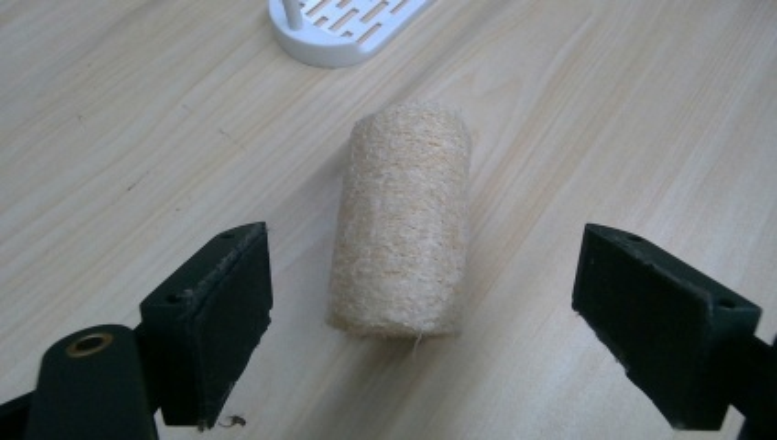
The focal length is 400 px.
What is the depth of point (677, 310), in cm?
6.8
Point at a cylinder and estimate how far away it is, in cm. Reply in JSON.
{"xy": [400, 220], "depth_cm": 12.7}
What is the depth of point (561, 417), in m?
0.148
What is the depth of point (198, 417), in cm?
6.7
